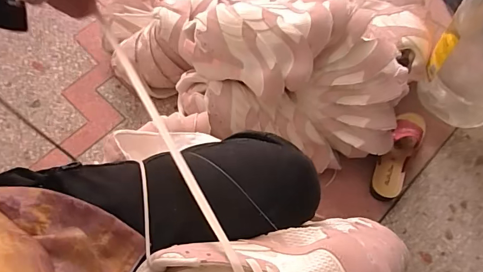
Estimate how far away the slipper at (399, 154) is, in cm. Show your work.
Opposite edges: (415, 113), (380, 200)
Real size across the line of sight ≈ 20.7 cm
Size in the image = √((415 - 380)² + (200 - 113)²) = 94 px
Focal length ≈ 390 px
Depth = focal length × real size / size in the image = 390 × 20.7 / 94 = 85.9 cm
